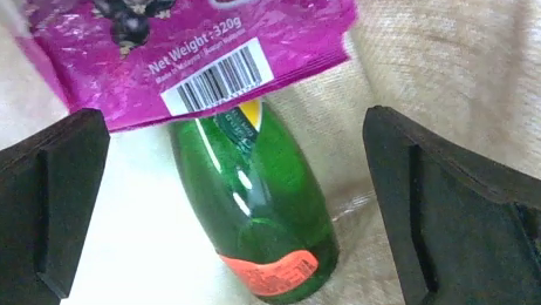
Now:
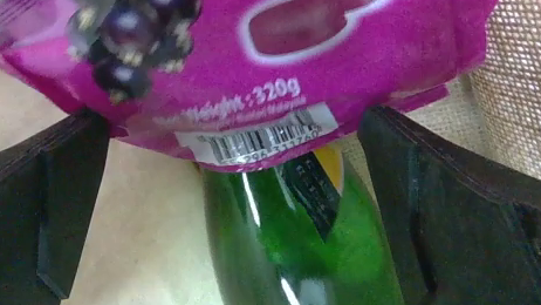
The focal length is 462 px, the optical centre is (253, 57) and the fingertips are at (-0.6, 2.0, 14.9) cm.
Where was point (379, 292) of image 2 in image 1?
[302, 200]
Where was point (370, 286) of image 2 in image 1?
[295, 196]
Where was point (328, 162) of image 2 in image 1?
[250, 111]
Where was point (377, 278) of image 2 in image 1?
[300, 192]
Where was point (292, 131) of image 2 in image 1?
[237, 75]
